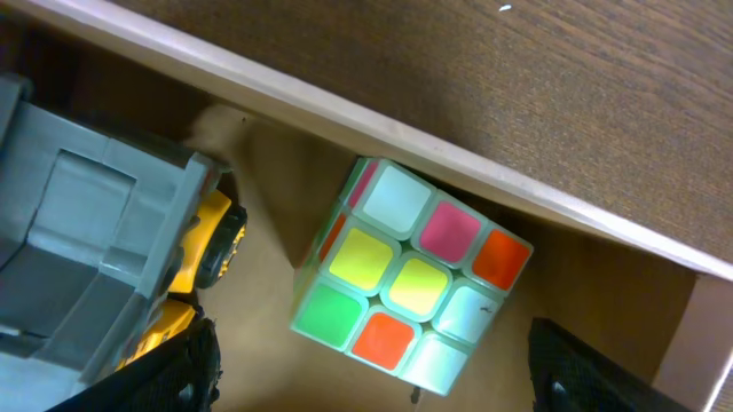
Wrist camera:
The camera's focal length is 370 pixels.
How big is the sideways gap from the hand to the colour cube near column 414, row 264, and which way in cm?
1.5cm to the right
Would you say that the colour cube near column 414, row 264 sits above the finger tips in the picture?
yes
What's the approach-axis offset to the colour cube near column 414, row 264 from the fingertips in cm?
2.3cm
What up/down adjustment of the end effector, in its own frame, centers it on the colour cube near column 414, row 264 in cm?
0.8cm up
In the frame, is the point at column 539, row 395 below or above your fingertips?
below
